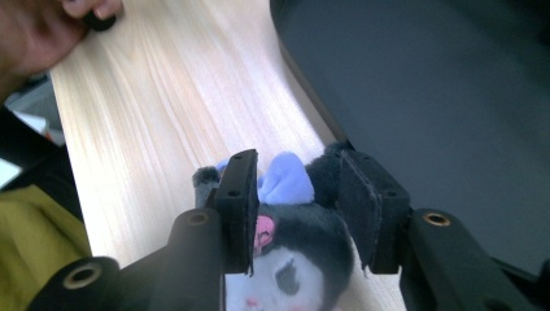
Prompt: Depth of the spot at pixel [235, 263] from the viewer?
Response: ~7.5 centimetres

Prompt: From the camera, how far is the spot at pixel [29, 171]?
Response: ~38.9 centimetres

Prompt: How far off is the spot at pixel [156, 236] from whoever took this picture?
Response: ~17.6 centimetres

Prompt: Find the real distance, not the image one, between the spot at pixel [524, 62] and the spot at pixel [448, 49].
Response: ~4.2 centimetres

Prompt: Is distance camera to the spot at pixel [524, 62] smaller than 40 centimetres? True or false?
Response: true

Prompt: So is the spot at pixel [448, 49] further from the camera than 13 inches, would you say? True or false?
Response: false

